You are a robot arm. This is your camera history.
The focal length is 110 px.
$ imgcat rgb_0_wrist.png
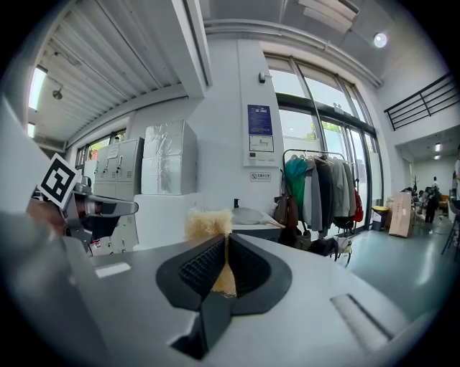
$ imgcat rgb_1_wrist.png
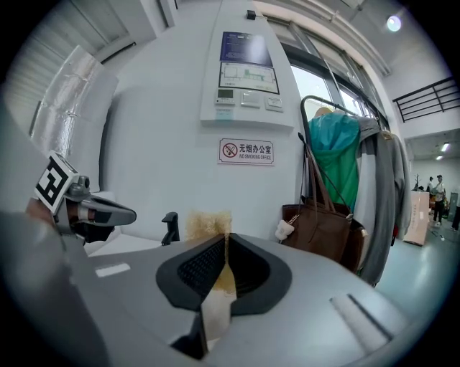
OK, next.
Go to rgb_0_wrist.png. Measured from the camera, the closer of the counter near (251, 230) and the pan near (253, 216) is the counter.
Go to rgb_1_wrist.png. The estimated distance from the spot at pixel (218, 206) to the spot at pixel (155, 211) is one foot.
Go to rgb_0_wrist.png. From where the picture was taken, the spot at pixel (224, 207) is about four feet away.
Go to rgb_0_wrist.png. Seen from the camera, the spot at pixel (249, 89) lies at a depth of four feet.
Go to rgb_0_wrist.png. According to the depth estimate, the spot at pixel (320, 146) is five feet from the camera.
